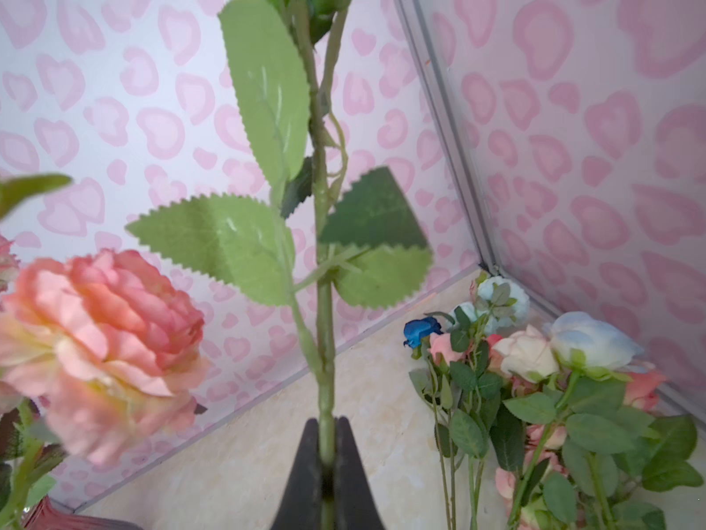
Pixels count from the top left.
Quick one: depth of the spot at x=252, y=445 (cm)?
57.2
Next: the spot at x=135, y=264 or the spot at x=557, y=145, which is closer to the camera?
spot at x=135, y=264
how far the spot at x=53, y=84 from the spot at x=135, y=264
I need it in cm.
51.9
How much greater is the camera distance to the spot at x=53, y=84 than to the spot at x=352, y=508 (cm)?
32.2
